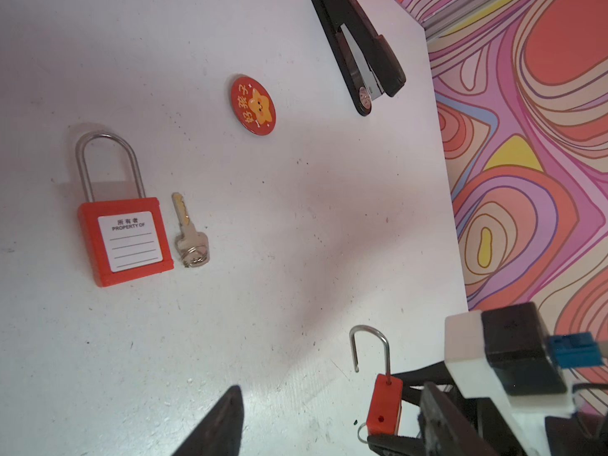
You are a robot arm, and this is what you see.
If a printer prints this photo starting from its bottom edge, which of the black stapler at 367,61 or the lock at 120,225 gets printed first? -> the lock
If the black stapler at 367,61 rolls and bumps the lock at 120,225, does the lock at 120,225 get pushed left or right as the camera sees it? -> left
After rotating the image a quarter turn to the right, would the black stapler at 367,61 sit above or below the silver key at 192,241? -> below
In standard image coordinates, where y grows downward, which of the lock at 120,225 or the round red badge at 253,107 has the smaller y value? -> the round red badge
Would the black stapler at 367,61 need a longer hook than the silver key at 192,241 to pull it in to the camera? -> yes
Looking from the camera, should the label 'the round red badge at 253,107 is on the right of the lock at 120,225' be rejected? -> no
